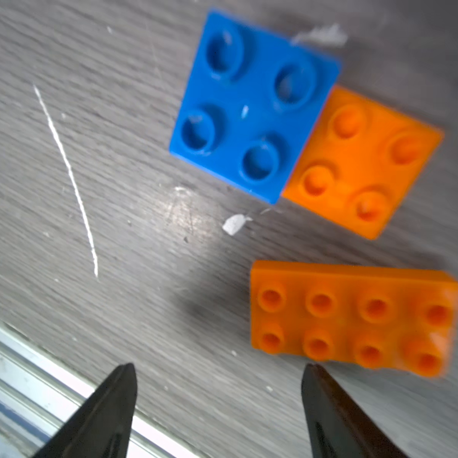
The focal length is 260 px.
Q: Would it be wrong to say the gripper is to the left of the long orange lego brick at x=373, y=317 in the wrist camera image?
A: No.
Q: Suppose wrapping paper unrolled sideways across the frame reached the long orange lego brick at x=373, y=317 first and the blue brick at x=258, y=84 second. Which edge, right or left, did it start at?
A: Right.
